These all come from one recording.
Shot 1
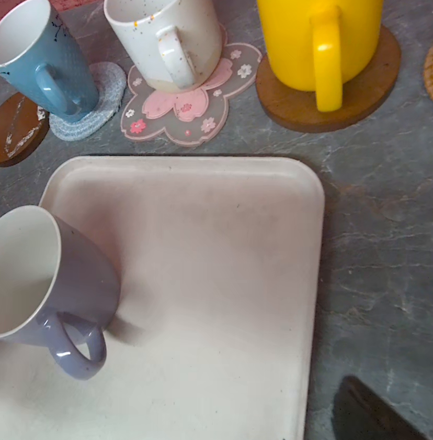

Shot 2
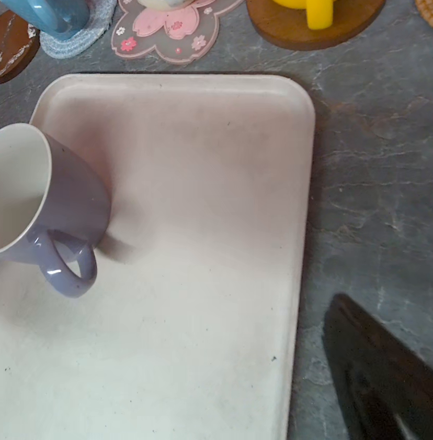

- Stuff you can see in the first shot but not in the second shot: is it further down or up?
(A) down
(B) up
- (B) up
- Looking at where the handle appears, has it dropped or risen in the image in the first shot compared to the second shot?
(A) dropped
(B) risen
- (A) dropped
